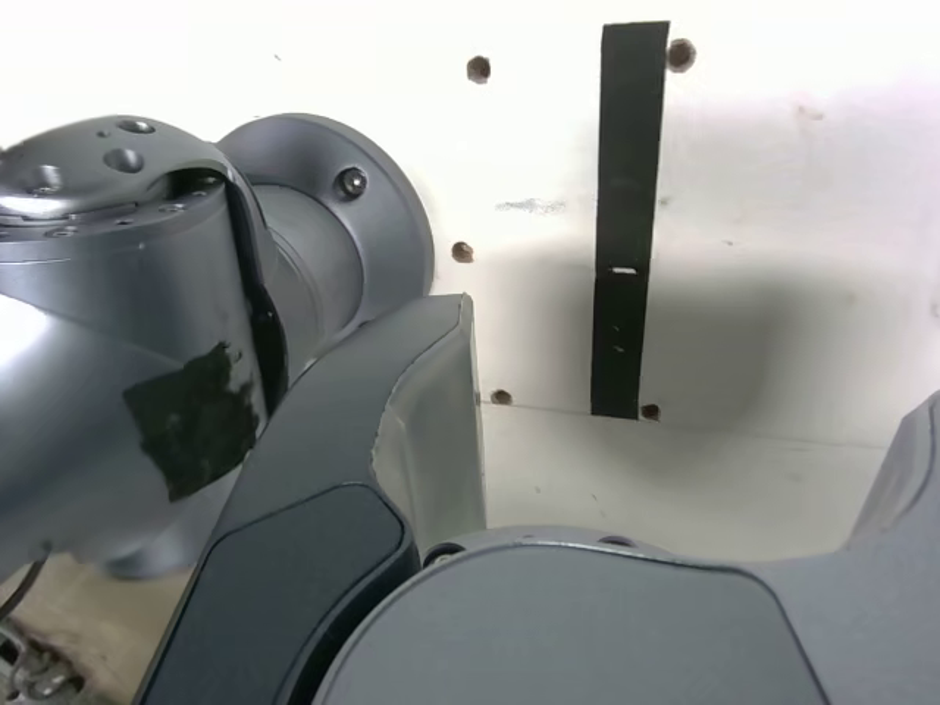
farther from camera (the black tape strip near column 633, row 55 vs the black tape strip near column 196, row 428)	the black tape strip near column 633, row 55
